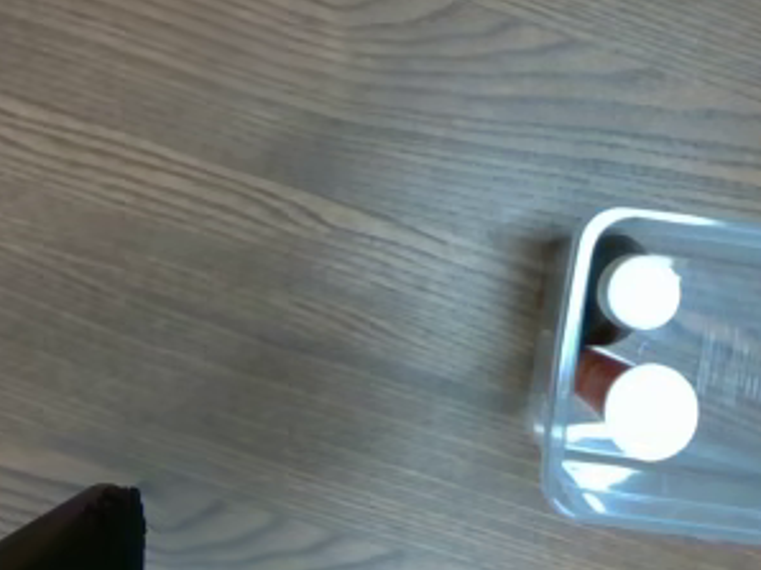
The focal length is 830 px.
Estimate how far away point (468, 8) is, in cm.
43.8
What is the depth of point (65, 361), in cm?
40.9
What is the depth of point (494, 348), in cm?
43.4
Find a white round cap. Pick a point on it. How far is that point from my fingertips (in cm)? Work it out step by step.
Where the fingertips would meet: at (448, 534), depth ≈ 9.5 cm
White round cap: at (652, 412), depth ≈ 29.8 cm
Forward = object depth - fingertip depth = 29.8 - 9.5 = 20.3 cm
Right of the fingertips ≈ 7.1 cm
Down from the fingertips ≈ 2.8 cm
Distance = sqrt(forward^2 + right^2 + down^2) = sqrt(20.3^2 + 7.1^2 + 2.8^2) = 21.7 cm
